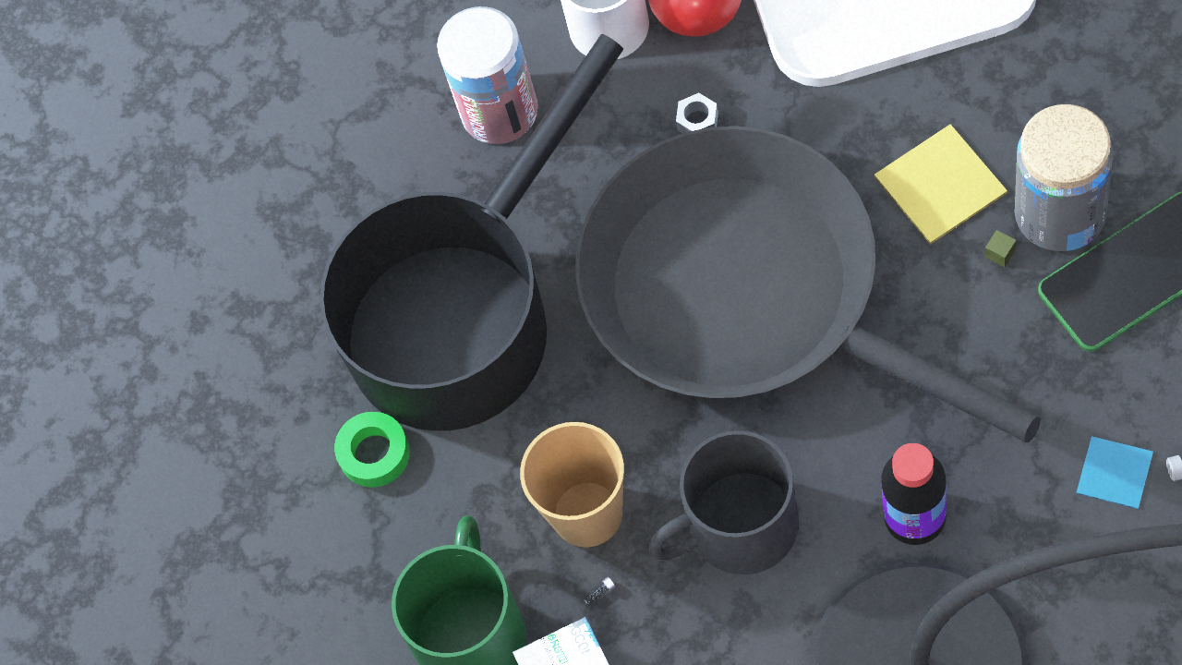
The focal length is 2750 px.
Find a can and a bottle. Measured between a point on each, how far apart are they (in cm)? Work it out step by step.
Can: at (488, 75), depth ≈ 220.2 cm
Bottle: at (914, 495), depth ≈ 204.2 cm
Difference in the image plane ≈ 45.9 cm
Depth difference = 220.2 - 204.2 = 16.0 cm
Total distance = sqrt(difference in the image plane^2 + depth difference^2) = sqrt(45.9^2 + 16.0^2) = 48.6 cm
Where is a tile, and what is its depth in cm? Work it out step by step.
Position in the image: (940, 184)
Edge pixels: (902, 209), (979, 158)
Apparent size = sqrt((979 - 902)^2 + (209 - 158)^2) = 92 px
Real size ≈ 7.7 cm
Depth = focal length * real size / apparent size = 2750 * 7.7 / 92 = 230.2 cm
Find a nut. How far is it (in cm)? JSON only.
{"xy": [694, 106], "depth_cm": 229.3}
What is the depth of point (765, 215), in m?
2.249
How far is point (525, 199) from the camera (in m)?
2.287
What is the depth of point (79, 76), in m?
2.389
